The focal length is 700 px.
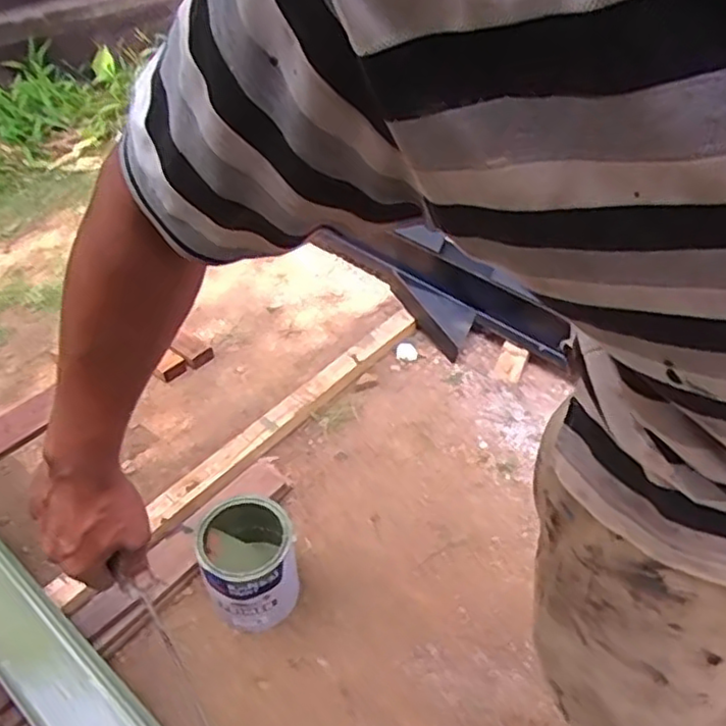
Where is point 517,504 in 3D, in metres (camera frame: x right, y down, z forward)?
(0.317, 0.290, 1.432)

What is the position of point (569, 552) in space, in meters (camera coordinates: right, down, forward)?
(0.161, 0.147, 0.543)

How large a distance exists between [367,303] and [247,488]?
754 millimetres

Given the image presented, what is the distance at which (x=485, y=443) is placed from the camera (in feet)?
5.177

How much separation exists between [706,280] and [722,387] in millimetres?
79

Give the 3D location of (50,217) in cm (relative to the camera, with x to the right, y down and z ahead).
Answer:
(-110.4, -51.3, 246.2)

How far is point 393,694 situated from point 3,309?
5.157ft

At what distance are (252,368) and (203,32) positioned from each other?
1.545 meters

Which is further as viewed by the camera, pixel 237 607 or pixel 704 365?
pixel 237 607

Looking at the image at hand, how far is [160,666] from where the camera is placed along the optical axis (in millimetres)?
1218

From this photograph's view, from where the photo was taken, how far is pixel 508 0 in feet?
0.627

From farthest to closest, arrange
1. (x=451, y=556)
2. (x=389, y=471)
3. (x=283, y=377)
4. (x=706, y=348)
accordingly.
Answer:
(x=283, y=377) → (x=389, y=471) → (x=451, y=556) → (x=706, y=348)

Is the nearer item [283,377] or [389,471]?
[389,471]

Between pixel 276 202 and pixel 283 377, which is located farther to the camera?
pixel 283 377

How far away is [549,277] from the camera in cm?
28.4

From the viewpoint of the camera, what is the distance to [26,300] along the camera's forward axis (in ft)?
6.779

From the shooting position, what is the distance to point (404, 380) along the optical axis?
69.05 inches

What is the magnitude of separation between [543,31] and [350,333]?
5.684ft

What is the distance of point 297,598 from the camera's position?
1273 mm

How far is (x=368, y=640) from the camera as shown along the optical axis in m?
1.250

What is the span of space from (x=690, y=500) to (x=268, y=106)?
353 millimetres

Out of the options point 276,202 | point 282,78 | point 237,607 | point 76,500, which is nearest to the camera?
point 282,78

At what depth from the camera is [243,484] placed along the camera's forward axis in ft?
4.847
